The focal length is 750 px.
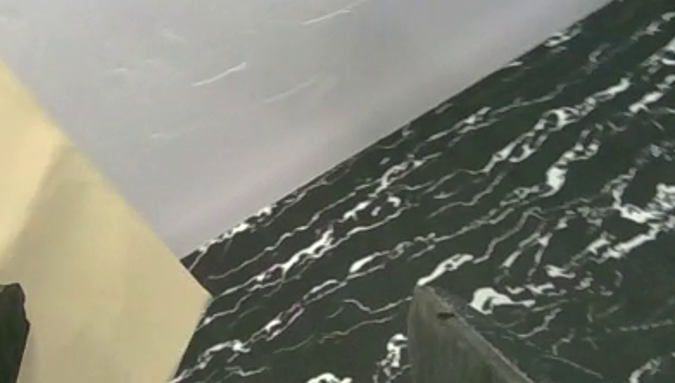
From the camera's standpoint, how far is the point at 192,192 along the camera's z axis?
0.84 metres

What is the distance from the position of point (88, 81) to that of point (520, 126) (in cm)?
42.6

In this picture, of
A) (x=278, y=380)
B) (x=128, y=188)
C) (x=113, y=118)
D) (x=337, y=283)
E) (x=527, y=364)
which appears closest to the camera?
(x=527, y=364)

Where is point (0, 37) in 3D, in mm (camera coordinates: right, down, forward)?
(-316, -145, 674)

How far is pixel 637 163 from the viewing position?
2.167 feet

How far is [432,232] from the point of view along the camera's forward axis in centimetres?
70.3

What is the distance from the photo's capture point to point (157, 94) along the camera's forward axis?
76.1 centimetres

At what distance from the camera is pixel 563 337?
1.891ft

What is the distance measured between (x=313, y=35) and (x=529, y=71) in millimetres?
225

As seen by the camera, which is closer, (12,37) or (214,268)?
(12,37)

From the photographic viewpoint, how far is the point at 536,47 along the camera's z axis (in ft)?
2.69

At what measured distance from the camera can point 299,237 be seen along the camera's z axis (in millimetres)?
773

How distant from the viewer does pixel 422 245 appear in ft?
2.28

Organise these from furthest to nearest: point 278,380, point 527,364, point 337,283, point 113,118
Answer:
point 113,118, point 337,283, point 278,380, point 527,364

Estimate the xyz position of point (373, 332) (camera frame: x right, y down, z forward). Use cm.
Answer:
(2.9, 12.2, 65.1)

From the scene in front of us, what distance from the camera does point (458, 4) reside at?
0.82m

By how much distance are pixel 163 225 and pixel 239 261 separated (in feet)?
0.39

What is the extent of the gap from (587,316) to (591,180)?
138 mm

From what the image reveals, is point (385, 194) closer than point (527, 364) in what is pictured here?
No

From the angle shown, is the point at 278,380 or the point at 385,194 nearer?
the point at 278,380

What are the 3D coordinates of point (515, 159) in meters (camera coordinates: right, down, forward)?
(0.162, -0.029, 0.721)

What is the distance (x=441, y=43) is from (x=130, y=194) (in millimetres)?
379

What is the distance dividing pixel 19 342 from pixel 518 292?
20.63 inches
